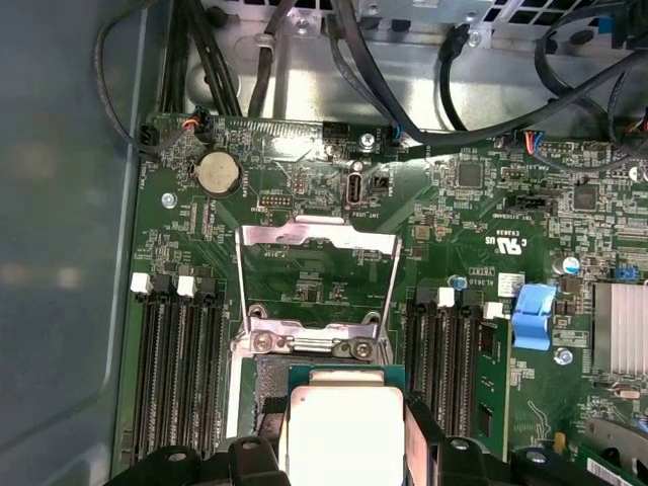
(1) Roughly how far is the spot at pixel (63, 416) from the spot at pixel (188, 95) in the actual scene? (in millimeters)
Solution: 162 millimeters
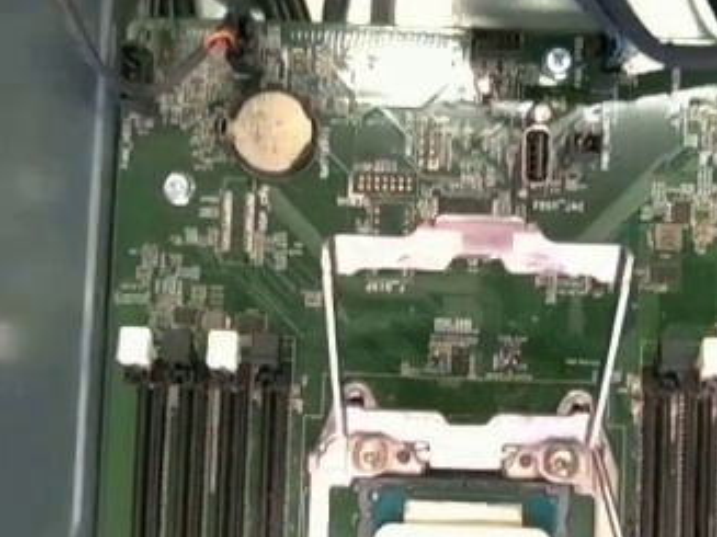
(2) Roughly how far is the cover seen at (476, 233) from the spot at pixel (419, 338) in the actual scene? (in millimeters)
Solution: 30 millimeters
